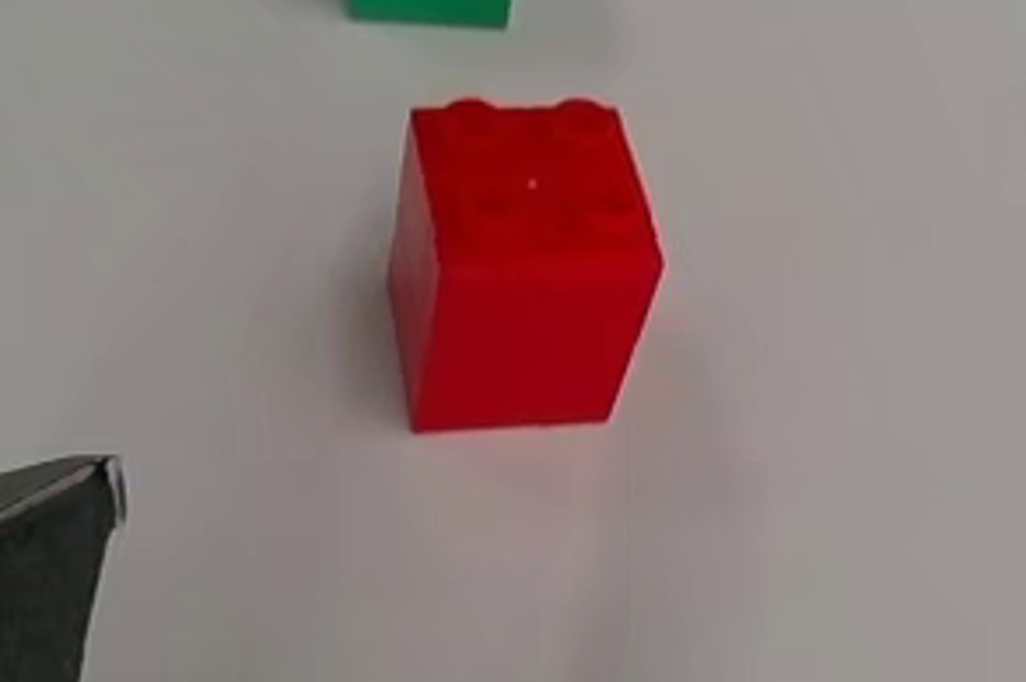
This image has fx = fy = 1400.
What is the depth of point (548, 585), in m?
0.201
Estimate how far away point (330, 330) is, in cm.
22.1
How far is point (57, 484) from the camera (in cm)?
9.0
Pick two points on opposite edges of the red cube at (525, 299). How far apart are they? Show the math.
True size ≈ 4.7 cm
Edge pixels: (525, 110), (525, 424)
Size in the image = 424 - 110 = 314 px
